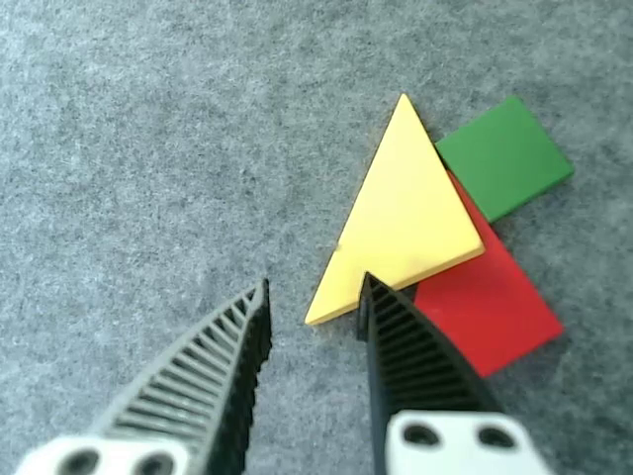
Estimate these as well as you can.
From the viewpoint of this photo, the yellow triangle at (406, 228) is 6.1 inches away.
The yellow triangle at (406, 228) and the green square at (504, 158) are 1.7 inches apart.
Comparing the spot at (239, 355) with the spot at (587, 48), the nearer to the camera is the spot at (239, 355).
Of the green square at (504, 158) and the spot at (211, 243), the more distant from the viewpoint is the spot at (211, 243).
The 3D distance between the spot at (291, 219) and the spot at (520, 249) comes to 3.4 inches.
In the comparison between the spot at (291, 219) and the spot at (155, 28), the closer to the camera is the spot at (291, 219).
